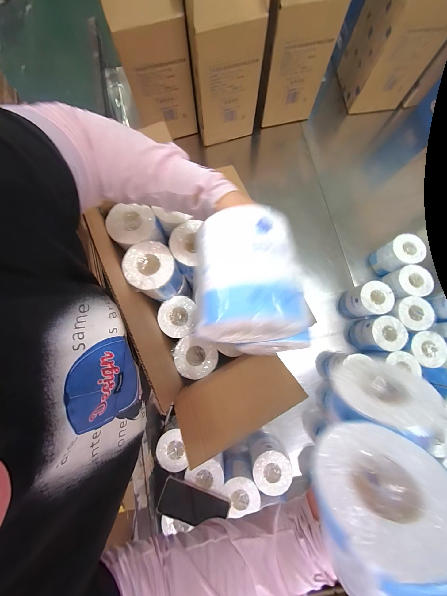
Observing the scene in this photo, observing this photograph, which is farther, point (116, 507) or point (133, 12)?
point (133, 12)

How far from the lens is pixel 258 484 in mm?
520

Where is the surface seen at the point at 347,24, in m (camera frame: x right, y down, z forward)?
(0.505, -1.111, 0.848)

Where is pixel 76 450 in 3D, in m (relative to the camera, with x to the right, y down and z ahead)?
(-0.139, 0.145, 0.198)

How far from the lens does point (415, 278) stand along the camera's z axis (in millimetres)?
624

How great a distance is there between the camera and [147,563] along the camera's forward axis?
0.787 ft

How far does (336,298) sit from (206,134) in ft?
2.589

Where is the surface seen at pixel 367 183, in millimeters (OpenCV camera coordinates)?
(705, -562, 1025)

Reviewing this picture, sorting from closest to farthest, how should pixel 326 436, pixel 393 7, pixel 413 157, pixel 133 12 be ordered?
pixel 326 436, pixel 133 12, pixel 393 7, pixel 413 157

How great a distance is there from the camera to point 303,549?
23.3 centimetres

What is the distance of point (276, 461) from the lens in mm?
529

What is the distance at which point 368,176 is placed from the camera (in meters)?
1.027

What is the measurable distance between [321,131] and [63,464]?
140.1cm

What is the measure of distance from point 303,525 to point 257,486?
33.8cm

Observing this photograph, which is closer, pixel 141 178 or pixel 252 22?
pixel 141 178

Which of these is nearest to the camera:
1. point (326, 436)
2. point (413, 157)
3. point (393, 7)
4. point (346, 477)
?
point (346, 477)

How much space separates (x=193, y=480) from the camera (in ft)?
1.705

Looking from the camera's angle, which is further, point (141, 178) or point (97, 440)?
point (141, 178)

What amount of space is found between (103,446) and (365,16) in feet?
4.631

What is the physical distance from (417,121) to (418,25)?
36.4 cm

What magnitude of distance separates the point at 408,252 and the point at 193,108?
2.881ft

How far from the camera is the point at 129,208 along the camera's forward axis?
0.435m

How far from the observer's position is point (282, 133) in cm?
89.7
